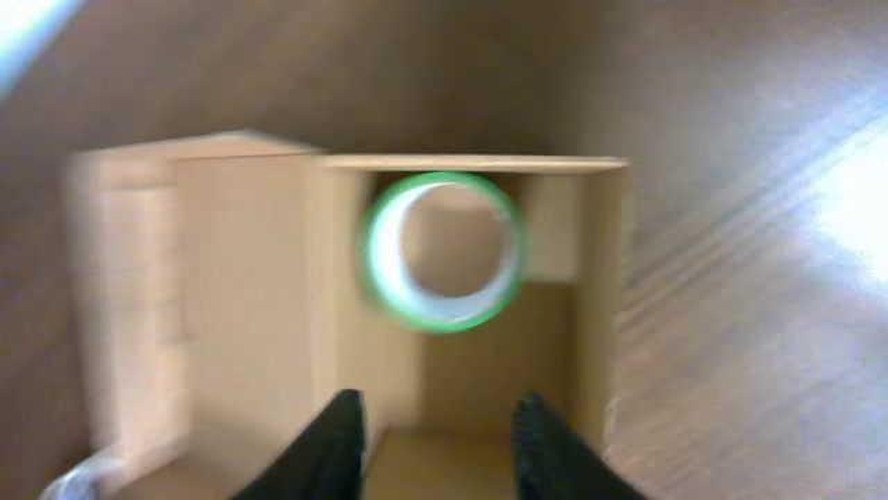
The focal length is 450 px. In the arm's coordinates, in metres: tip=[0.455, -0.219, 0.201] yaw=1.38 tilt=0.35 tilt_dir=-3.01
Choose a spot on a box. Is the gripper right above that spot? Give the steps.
Box: pixel (236, 324)
Where the gripper would land: (479, 264)
Gap right in the image ≈ -0.132 m
Gap up in the image ≈ -0.025 m
Image right, in the arm's axes = (cos(yaw), sin(yaw)) = (cos(1.38), sin(1.38)) = (0.190, 0.982)
Image up, in the arm's axes = (-sin(yaw), cos(yaw)) = (-0.982, 0.190)
Move = gap right * image right + gap up * image up = -0.132 * (0.190, 0.982) + (-0.025) * (-0.982, 0.190) = (-0.001, -0.134) m
Goal = tip + move = (0.455, -0.219) + (-0.001, -0.134) = (0.454, -0.353) m
Length of the move = sqrt((-0.001)^2 + (-0.134)^2) = 0.134 m
Lined up (within 0.02 m)? 0.134 >= 0.02, so no
